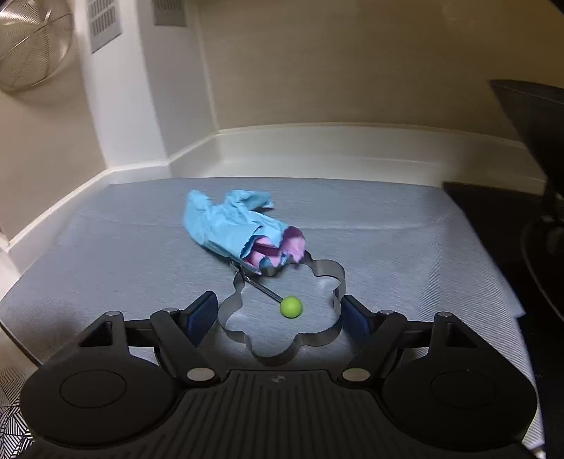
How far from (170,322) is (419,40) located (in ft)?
1.392

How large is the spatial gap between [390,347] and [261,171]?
39.6 centimetres

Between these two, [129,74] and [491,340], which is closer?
[491,340]

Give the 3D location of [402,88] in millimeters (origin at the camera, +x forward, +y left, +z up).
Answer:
(308, -177, 214)

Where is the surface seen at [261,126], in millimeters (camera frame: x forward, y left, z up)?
(409, 32, 183)

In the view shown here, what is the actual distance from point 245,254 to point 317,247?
5.9 centimetres

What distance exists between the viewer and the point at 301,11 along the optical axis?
28.0cm

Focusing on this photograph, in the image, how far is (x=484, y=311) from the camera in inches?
4.56

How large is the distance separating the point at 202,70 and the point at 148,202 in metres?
0.252

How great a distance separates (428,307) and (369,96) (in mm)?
315

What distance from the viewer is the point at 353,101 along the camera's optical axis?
342 mm

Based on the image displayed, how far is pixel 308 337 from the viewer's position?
0.127m

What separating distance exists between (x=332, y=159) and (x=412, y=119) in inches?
5.62

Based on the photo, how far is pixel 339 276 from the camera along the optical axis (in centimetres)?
17.8

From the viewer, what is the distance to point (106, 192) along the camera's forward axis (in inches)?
13.46

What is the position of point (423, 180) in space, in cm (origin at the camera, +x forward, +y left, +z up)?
(33.9, -21.0, 8.3)

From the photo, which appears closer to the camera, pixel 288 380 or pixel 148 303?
pixel 288 380

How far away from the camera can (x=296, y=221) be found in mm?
231

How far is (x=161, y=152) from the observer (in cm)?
33.1

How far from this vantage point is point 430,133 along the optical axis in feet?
1.042

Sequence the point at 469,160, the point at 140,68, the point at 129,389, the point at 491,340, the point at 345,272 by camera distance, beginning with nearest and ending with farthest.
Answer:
the point at 129,389 < the point at 491,340 < the point at 345,272 < the point at 140,68 < the point at 469,160

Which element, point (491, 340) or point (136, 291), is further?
point (136, 291)

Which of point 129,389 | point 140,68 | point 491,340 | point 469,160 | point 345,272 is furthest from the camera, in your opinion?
point 469,160
